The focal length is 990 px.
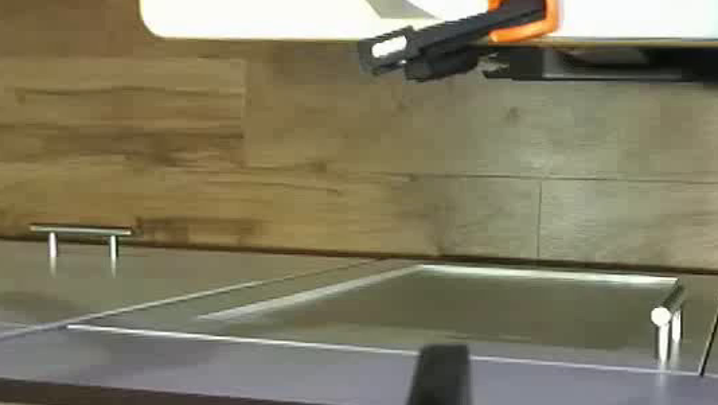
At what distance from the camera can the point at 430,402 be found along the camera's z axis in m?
0.137

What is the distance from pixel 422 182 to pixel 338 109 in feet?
0.502

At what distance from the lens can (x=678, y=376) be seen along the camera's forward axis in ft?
1.480

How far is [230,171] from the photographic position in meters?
1.438

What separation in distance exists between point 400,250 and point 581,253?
0.248 meters

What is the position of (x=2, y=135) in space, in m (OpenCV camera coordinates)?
(-0.502, -0.091, 1.574)

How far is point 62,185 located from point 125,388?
1144 millimetres

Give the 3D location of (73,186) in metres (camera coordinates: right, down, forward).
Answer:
(-0.398, -0.018, 1.534)

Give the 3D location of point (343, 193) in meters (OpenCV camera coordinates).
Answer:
(-0.018, -0.012, 1.375)

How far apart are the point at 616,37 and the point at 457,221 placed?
86.2cm

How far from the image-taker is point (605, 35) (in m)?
0.458

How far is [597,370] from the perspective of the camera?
1.539ft

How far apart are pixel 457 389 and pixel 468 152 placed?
1.181 m

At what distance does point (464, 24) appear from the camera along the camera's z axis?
463 millimetres

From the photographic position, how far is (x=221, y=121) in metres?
1.441

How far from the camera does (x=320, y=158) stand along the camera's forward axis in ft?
4.549

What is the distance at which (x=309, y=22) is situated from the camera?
0.521 m
